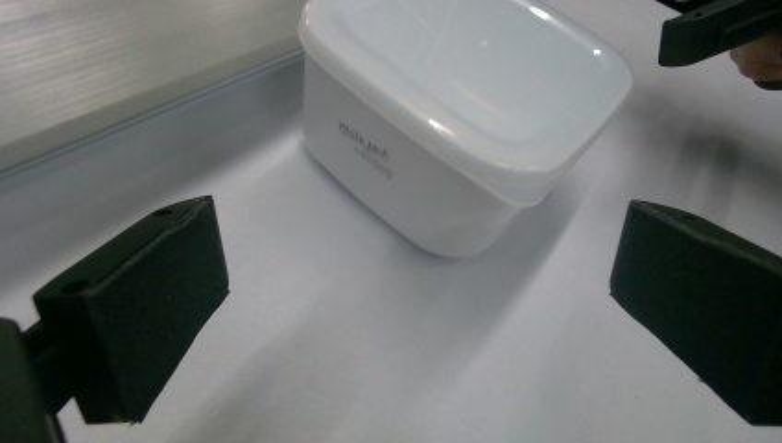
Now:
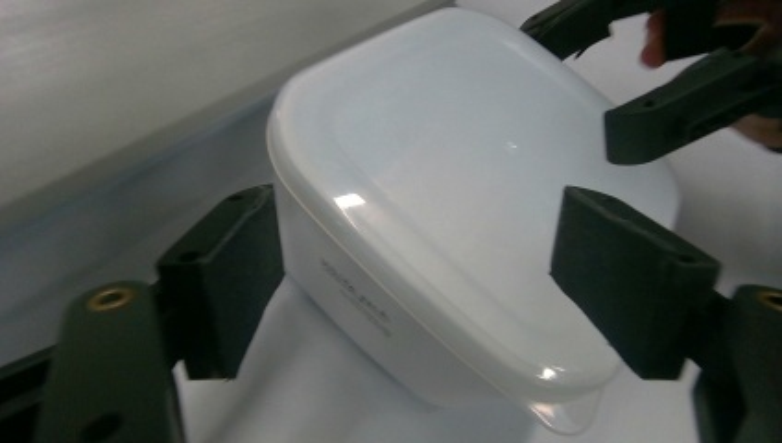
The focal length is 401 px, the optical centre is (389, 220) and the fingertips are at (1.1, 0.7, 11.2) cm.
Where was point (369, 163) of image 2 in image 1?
[375, 41]
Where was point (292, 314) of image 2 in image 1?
[311, 187]
